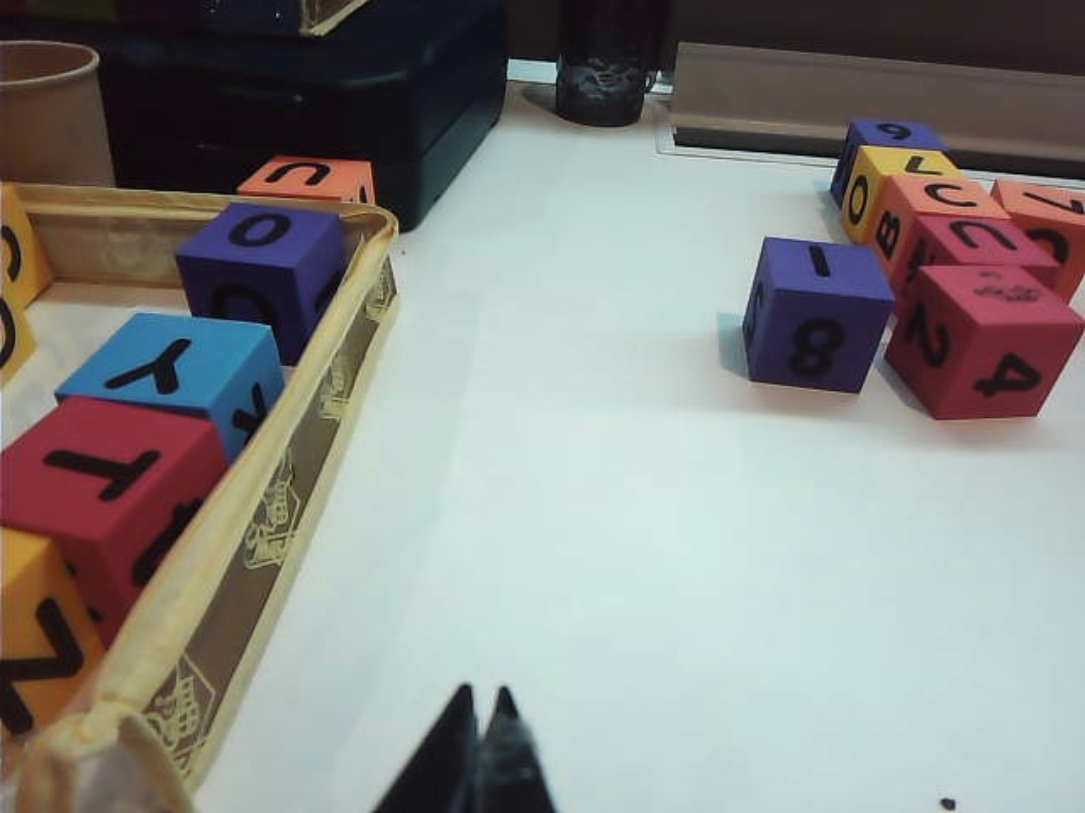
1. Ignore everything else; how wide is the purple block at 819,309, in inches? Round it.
2 inches
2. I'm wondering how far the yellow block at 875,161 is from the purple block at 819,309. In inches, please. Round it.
7 inches
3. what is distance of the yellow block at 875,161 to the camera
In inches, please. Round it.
18 inches
